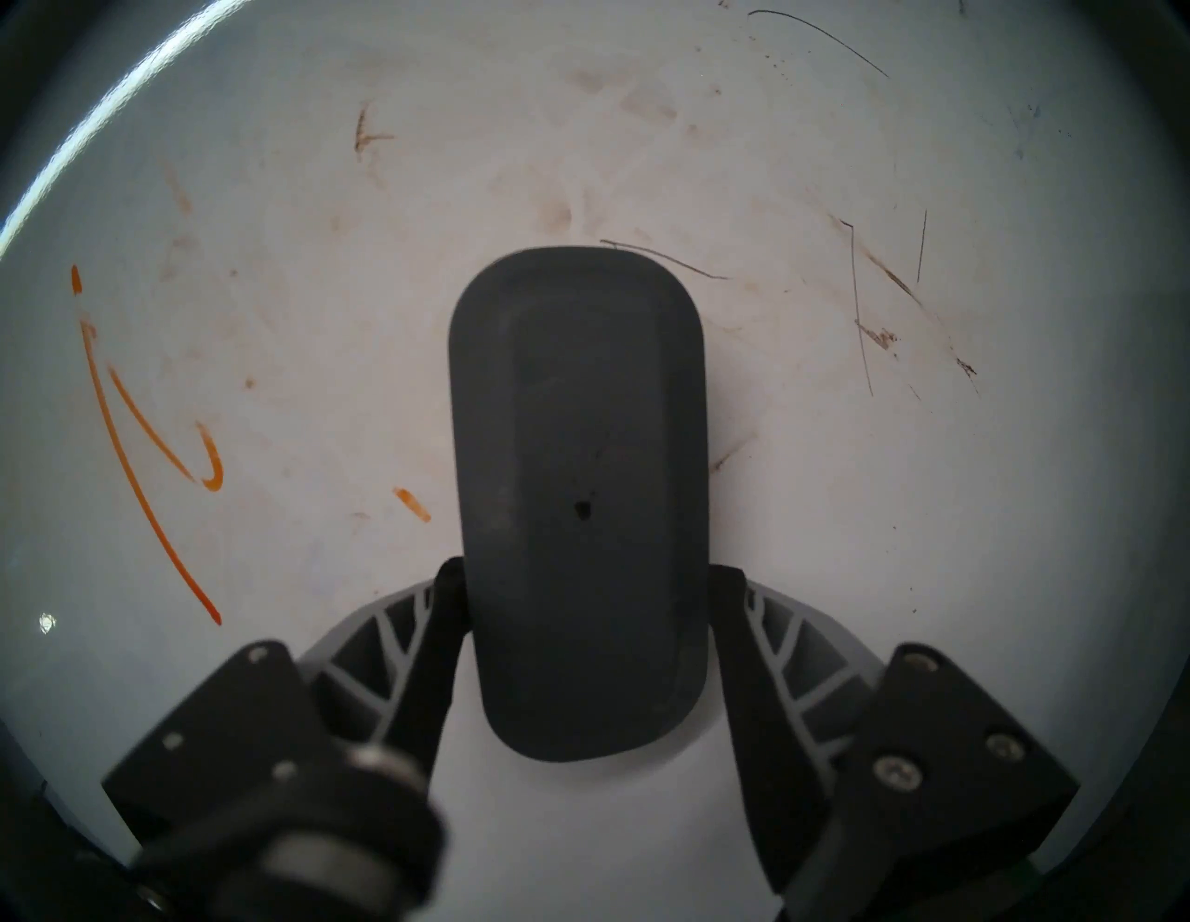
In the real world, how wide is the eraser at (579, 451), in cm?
5.7
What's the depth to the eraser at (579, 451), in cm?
9.6
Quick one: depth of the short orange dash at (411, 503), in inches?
4.5
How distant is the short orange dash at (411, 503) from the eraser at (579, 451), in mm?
51
